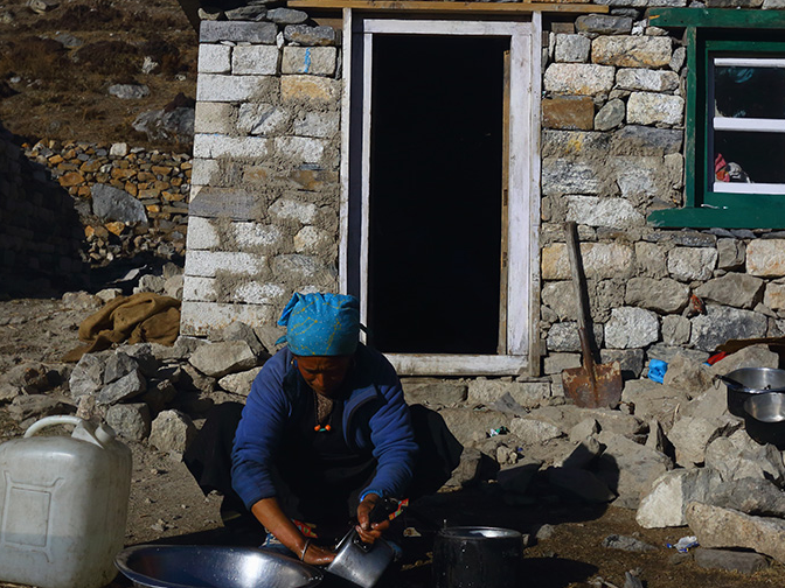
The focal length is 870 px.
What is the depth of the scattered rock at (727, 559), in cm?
355.9
